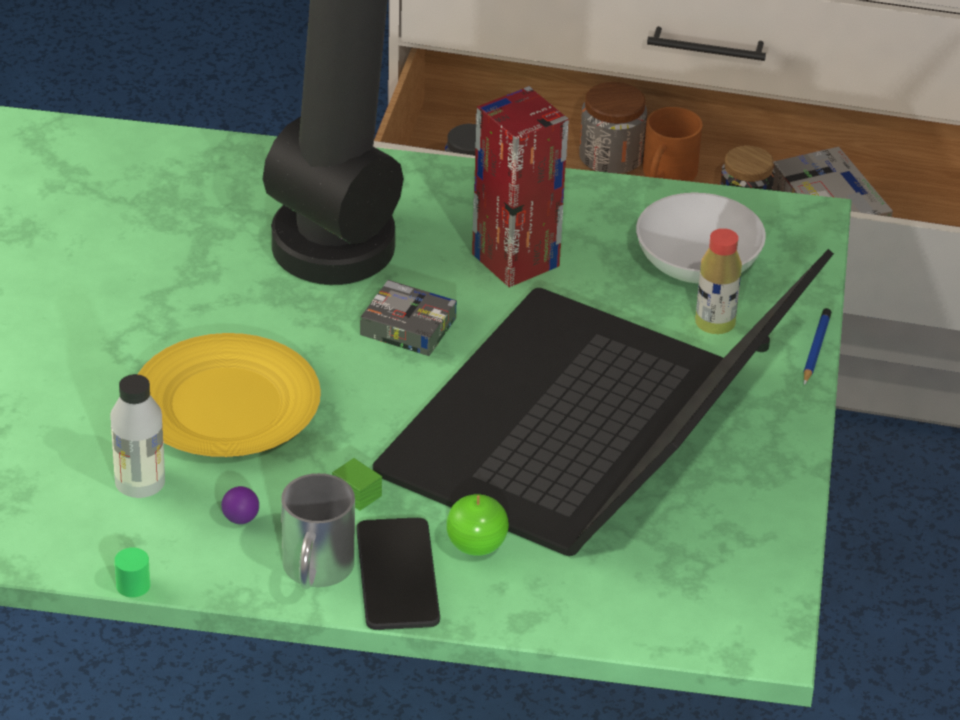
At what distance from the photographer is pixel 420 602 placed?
9.225 feet

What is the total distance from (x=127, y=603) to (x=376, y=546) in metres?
0.248

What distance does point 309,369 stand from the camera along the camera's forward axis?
120.33 inches

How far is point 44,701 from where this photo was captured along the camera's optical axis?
3673mm

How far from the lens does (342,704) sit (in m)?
3.684

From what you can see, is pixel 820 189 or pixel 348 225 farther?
pixel 820 189

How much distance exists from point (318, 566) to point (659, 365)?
475 mm

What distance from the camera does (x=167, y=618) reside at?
2821 mm

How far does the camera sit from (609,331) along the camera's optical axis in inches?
123.03

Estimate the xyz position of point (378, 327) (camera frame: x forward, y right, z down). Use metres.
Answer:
(3.108, -0.107, -0.034)

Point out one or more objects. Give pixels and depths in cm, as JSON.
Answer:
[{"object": "ball", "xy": [240, 505], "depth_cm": 287.4}, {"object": "pencil", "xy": [817, 344], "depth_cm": 312.2}]

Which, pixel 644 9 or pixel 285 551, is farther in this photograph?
pixel 644 9

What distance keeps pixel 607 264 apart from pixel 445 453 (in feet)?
1.224

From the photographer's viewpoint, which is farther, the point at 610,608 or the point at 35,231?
the point at 35,231

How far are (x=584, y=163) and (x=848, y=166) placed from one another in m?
0.355

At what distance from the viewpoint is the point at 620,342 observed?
10.209 feet

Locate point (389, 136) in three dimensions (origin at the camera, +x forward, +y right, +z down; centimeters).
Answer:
(385.1, -11.9, -29.3)

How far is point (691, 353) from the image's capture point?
3101mm
